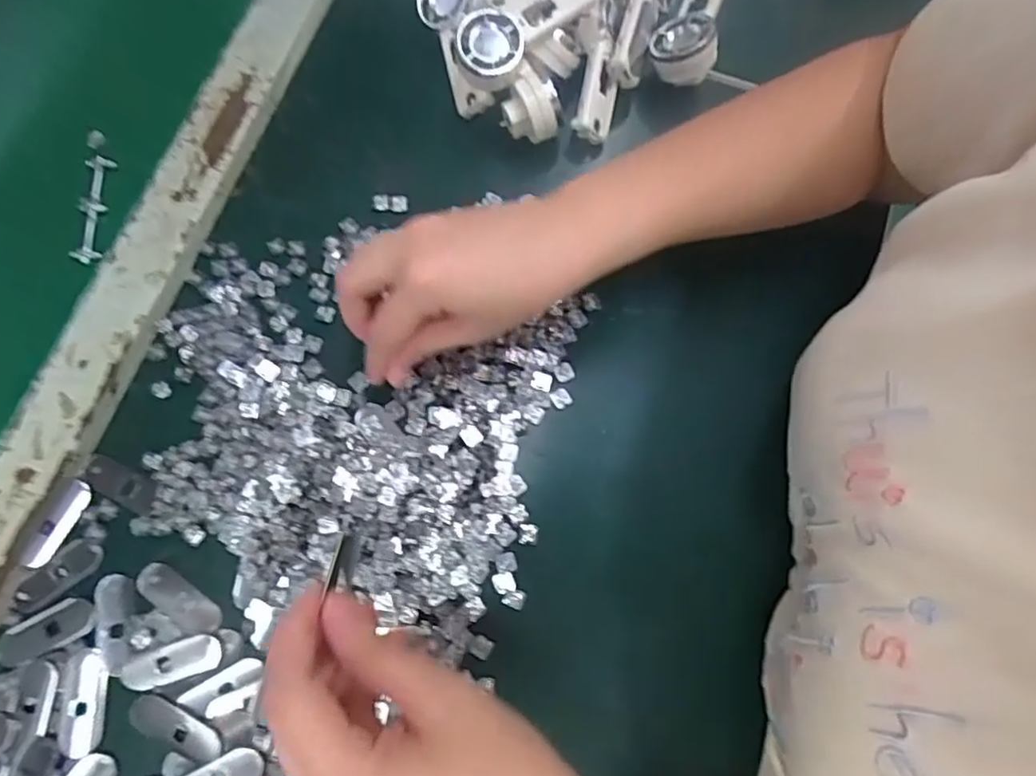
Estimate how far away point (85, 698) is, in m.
0.321
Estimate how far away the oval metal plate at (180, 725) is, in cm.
31.6
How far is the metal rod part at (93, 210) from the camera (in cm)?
40.0
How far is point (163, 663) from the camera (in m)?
0.322
